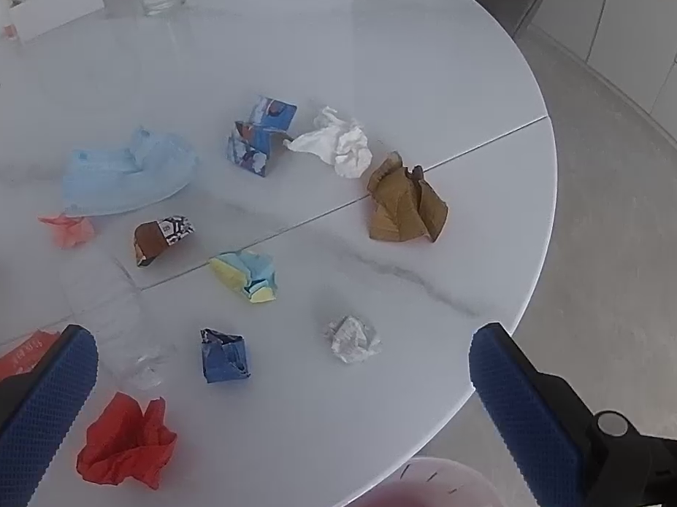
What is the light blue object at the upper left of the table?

A disposable face mask

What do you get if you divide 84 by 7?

84 divided by 7 is 12.

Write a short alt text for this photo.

A robot gripper hovers over a white table scattered with crumpled paper, wrappers and other litter.

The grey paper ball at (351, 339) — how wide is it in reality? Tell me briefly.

The grey paper ball at (351, 339): about 37 millimeters.

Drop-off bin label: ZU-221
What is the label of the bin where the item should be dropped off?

ZU-221

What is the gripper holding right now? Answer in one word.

Nothing

